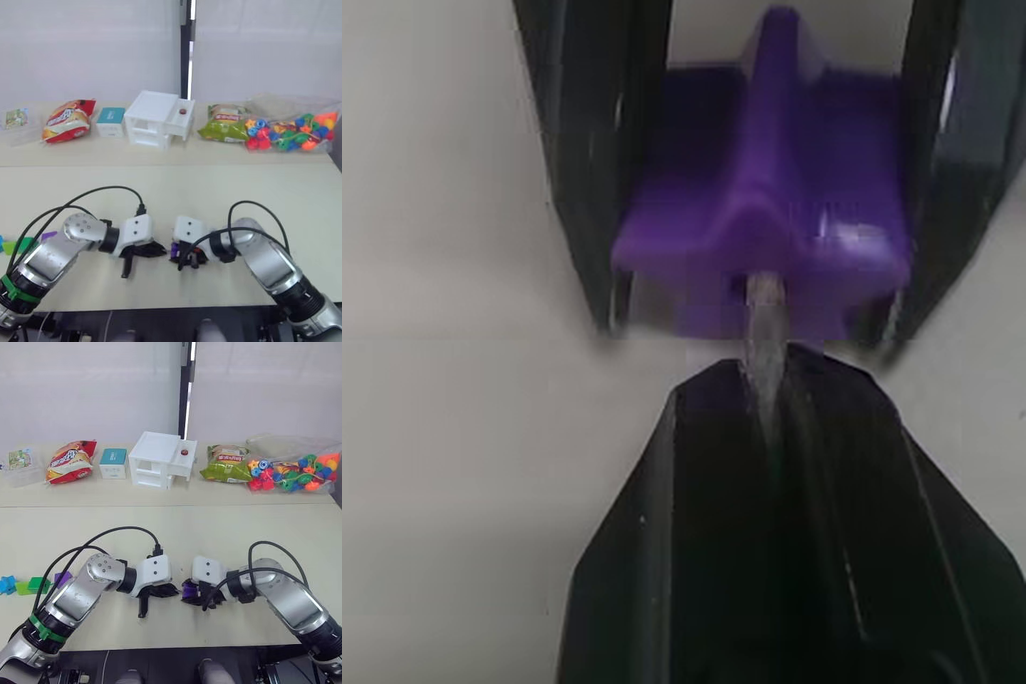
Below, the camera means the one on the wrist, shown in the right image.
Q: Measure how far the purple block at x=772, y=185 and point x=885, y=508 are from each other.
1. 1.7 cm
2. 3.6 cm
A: 2
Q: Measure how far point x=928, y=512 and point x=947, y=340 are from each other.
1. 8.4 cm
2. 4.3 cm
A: 2
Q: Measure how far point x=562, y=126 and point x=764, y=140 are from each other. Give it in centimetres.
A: 2.2 cm
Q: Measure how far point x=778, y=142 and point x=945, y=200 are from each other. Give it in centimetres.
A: 1.9 cm
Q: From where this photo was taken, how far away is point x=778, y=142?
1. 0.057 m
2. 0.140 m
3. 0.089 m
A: 3
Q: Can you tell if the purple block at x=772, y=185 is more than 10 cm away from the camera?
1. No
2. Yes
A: 1
